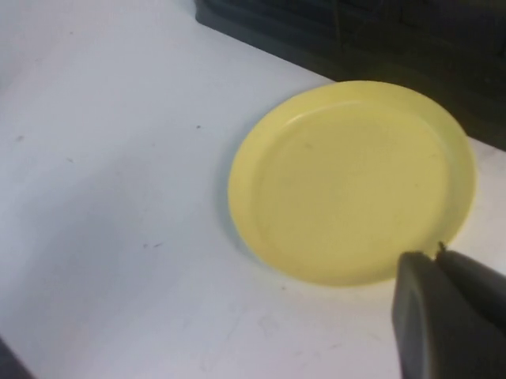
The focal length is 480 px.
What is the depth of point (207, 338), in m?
0.355
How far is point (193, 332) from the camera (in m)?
0.360
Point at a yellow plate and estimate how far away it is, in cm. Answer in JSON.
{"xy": [353, 177], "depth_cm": 39.5}
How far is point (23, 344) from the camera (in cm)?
38.8
